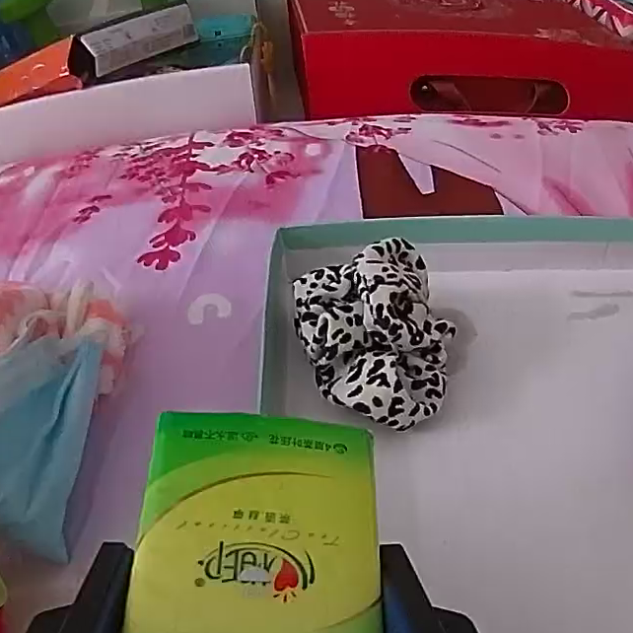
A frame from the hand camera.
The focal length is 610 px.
Q: After rotating this photo by 180 degrees, is the green tissue pack to the left or right of the black-and-white scrunchie?
[1] left [2] right
A: 2
Q: Someone ordered these by distance from the lens, farthest first: the black-and-white scrunchie, then the green tissue pack. Is that correct or wrong?
[1] wrong [2] correct
A: 2
Q: With the photo rotated by one half turn, is the black-and-white scrunchie to the left or right of the green tissue pack?
[1] right [2] left
A: 2
Q: Would the black-and-white scrunchie need a longer hook than the green tissue pack to pull it in to the camera?
[1] yes [2] no
A: 1
